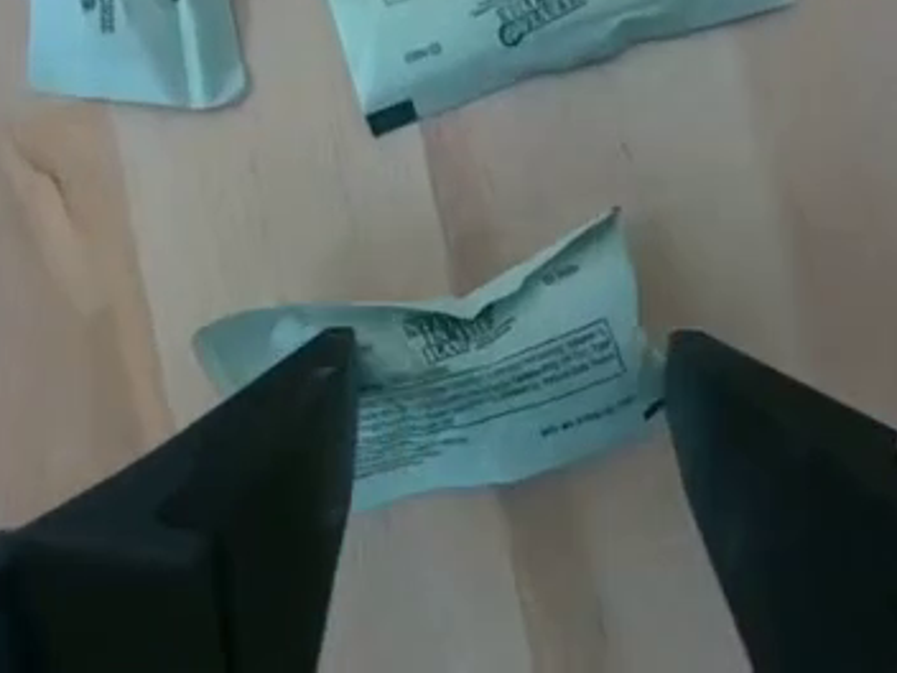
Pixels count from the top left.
What's the camera's distance to the pale green-and-white packet at pixel column 510, row 370? Reply in plain English.

About 112 millimetres from the camera.

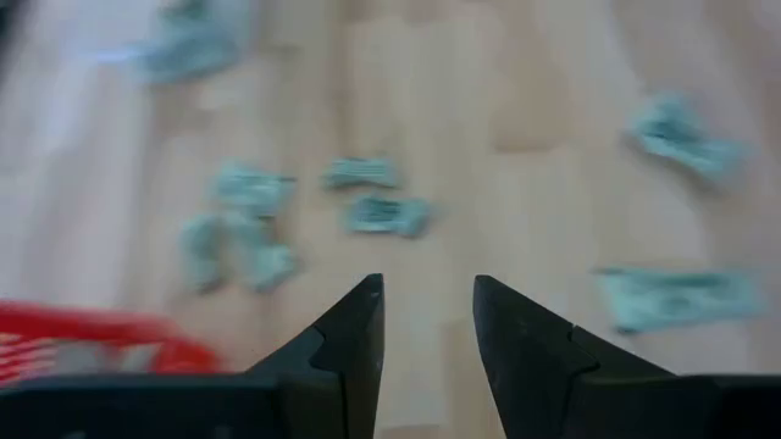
What's the camera's distance to the red basket at pixel column 37, row 324? Reply in plain English.

About 239 millimetres from the camera.

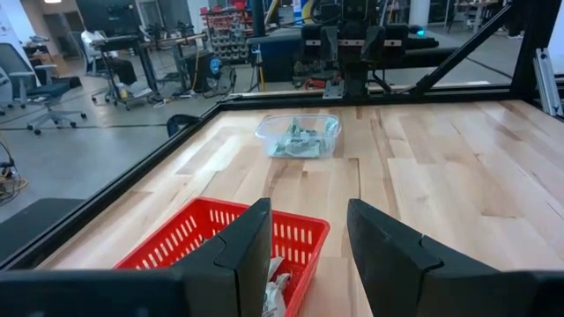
What's the camera's distance to the red basket at pixel column 206, row 215? Reply in plain English.

About 315 millimetres from the camera.

